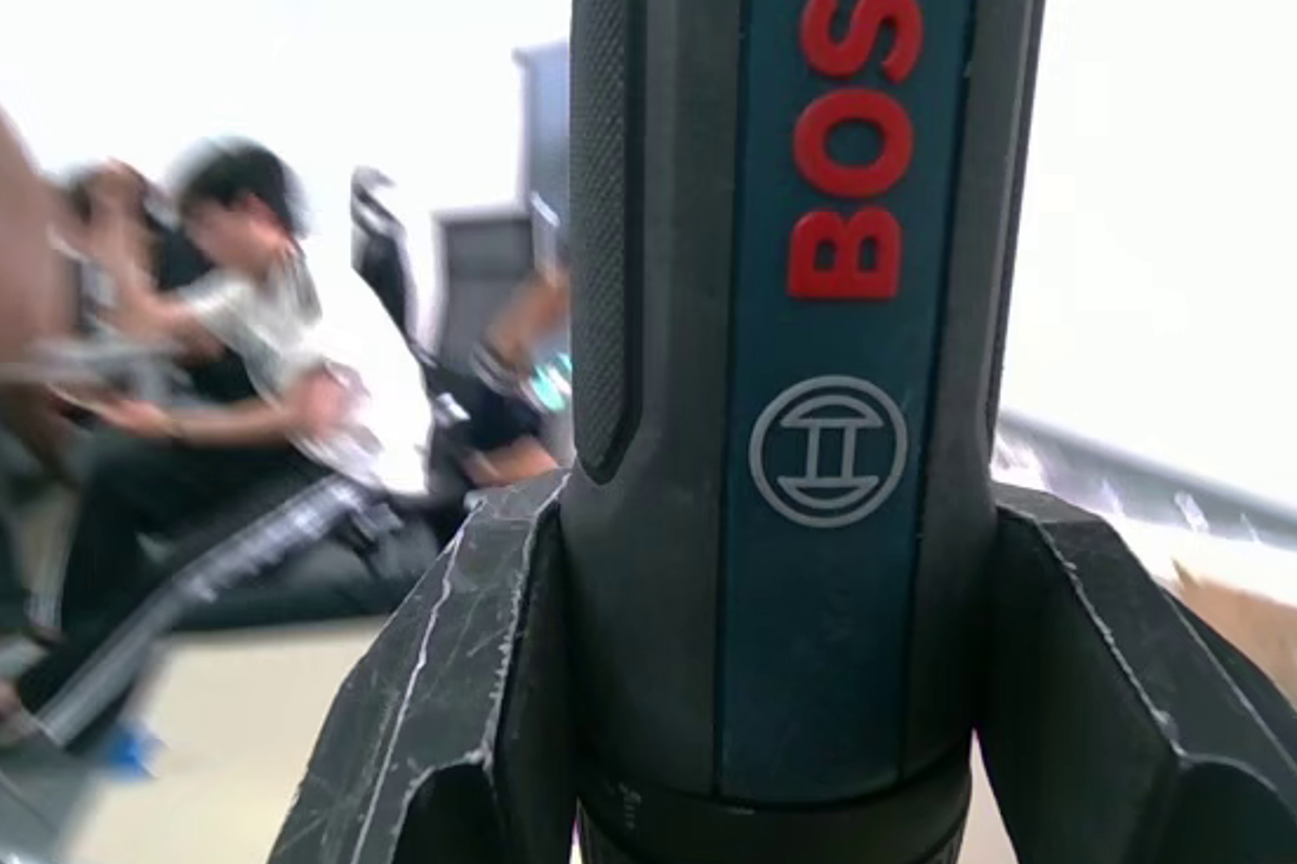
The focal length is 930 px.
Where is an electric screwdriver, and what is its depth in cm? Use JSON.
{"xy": [806, 12], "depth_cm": 5.8}
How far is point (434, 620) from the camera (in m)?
0.066
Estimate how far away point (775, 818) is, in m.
0.076
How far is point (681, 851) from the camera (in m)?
0.077
